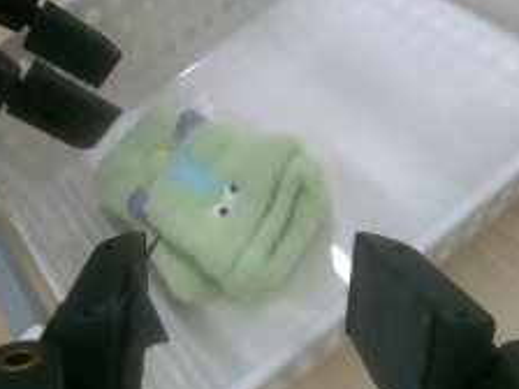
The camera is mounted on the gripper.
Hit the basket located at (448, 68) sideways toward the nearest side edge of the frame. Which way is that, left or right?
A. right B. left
A
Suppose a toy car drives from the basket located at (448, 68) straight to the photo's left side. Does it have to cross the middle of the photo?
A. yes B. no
A
